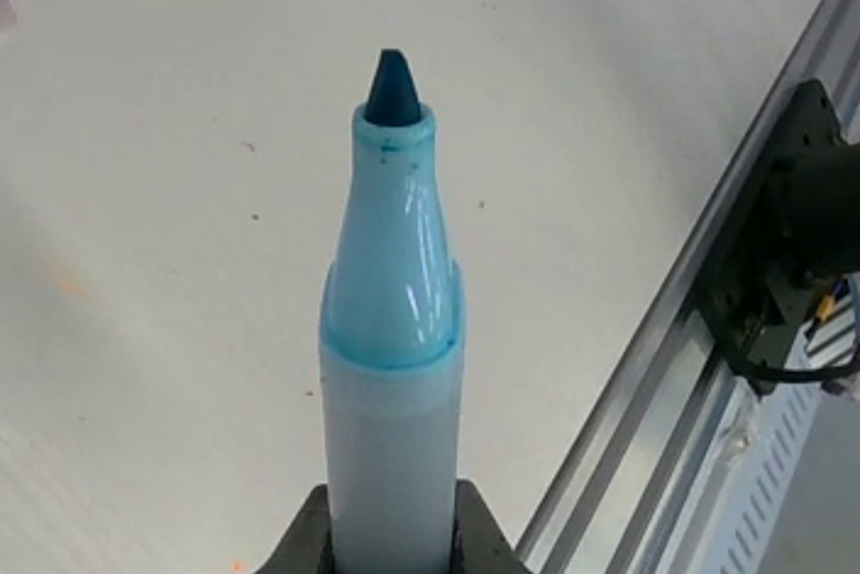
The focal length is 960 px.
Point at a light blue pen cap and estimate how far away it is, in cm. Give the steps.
Location: (392, 301)
Endpoints: (392, 52), (392, 367)
Span in the image = 367 - 52 = 315 px
Real span ≈ 2.8 cm
Distance from the camera = focal length · real span / span in the image = 960 · 2.8 / 315 = 8.5 cm
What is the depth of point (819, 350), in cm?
50.5
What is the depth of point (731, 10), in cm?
49.5
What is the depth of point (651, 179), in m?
0.42
